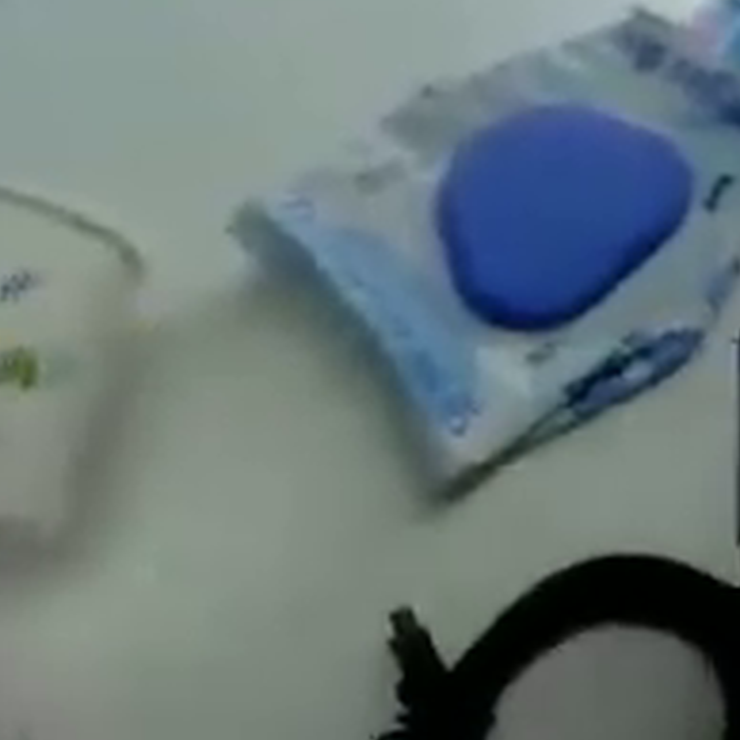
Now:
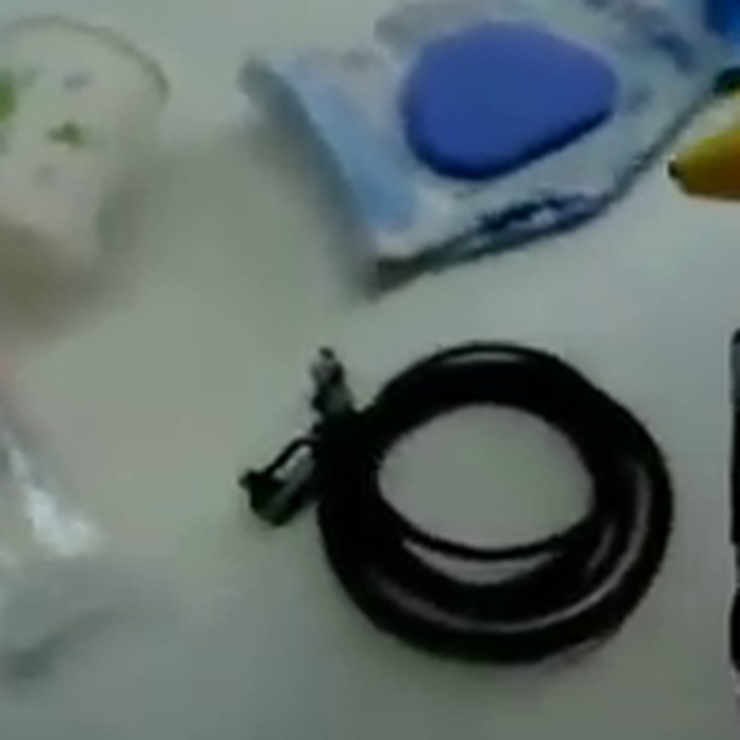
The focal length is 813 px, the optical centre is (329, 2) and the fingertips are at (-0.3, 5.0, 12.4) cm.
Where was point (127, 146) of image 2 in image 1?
[98, 353]
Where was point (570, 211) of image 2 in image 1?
[663, 358]
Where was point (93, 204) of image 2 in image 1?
[61, 455]
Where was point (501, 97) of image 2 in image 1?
[559, 210]
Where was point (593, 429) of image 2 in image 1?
[716, 631]
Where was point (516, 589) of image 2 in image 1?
out of view
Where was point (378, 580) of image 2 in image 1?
out of view
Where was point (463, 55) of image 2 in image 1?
[504, 155]
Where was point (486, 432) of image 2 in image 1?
[598, 663]
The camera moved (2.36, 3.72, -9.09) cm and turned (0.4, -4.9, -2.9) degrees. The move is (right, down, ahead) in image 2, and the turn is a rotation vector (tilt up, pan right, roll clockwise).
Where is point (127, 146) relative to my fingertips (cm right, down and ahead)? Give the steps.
Match in image 1: (98, 353)
Lens distortion: too large to triangulate
Depth ~ 27.9 cm
Right of the camera ~ -7.2 cm
Down from the camera ~ 5.1 cm
Offset = (right, down, depth) - fingertips = (-7.2, 5.1, 27.9) - (-0.3, 5.0, 12.4) = (-6.9, 0.1, 15.5) cm
If I closed now, would that point be between the fingertips? no
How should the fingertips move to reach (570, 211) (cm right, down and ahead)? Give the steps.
Match in image 1: (663, 358)
Lens distortion: too large to triangulate
Depth ~ 30.7 cm
Right of the camera ~ 9.6 cm
Down from the camera ~ 8.3 cm
Offset = (right, down, depth) - fingertips = (9.6, 8.3, 30.7) - (-0.3, 5.0, 12.4) = (9.9, 3.3, 18.3) cm
If I closed now, would that point be between the fingertips? no
